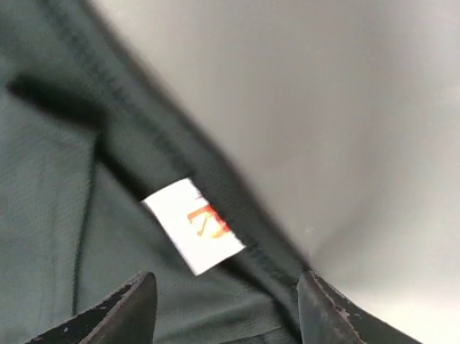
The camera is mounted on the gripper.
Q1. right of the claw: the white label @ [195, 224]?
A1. no

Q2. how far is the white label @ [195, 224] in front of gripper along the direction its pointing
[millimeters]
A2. 12 mm

